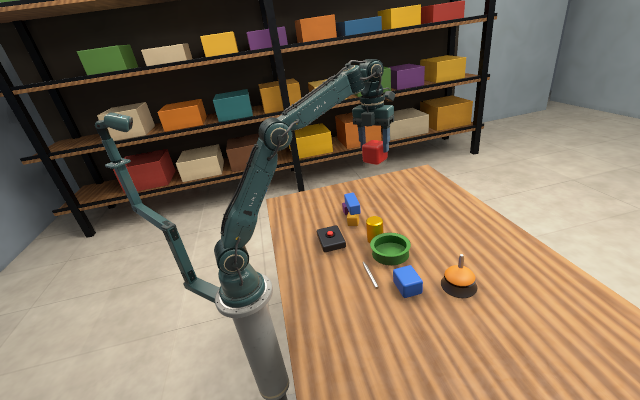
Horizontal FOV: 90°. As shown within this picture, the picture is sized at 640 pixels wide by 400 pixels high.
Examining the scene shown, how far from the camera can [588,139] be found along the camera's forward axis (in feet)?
12.598

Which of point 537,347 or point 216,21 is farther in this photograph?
point 216,21

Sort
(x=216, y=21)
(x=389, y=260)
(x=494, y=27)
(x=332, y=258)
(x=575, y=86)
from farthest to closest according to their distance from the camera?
(x=575, y=86) → (x=494, y=27) → (x=216, y=21) → (x=332, y=258) → (x=389, y=260)

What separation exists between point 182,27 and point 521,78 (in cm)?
458.5

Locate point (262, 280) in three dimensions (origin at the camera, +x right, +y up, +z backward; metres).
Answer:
(-0.177, -0.248, -0.985)

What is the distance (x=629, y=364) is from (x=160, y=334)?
7.369ft

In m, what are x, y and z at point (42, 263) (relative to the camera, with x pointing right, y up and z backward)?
(-2.594, -0.594, -2.988)

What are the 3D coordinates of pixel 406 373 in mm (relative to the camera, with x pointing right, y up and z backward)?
(226, -454, -837)

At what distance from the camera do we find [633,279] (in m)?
1.961

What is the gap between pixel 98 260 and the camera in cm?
291.0

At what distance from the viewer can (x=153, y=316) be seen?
2209 mm

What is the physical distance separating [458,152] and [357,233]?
3113mm

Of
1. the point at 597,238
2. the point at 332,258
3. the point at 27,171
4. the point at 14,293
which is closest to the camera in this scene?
the point at 332,258

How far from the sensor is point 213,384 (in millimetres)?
1714

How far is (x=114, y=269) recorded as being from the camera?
2755 mm

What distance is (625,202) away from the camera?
265.3 cm

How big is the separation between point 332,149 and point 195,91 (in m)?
1.651

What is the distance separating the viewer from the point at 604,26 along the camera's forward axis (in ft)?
14.335

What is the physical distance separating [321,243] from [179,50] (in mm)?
2551

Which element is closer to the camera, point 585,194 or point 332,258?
point 332,258

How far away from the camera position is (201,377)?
5.771ft

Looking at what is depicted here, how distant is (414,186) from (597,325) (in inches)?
38.44

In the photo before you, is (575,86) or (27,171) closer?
(27,171)
